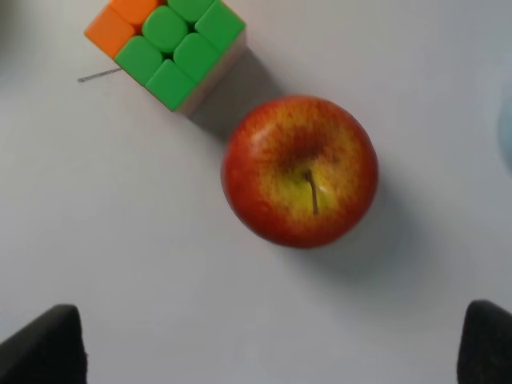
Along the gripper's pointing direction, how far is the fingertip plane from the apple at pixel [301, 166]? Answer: 11.0cm.
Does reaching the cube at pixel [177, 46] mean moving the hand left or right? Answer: left
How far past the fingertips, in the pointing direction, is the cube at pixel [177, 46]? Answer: 13.4cm ahead.
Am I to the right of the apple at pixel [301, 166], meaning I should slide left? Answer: No
